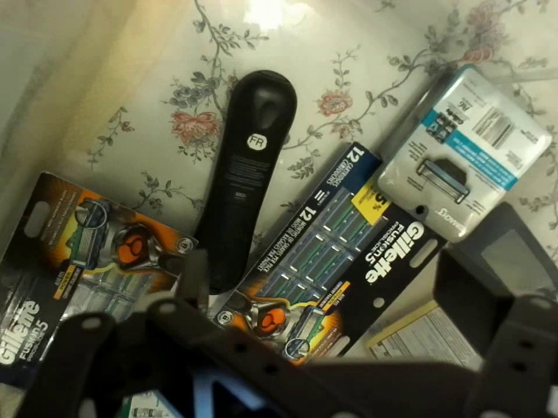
how far the surface at (342, 224) from the white-and-blue razor package at (462, 154)
0.105 m
How far away from the viewer does the white-and-blue razor package at (462, 154) sit?
0.336 m
So is the surface at (342, 224) further from the camera than 0.19 m, would you say? (yes/no)
Yes
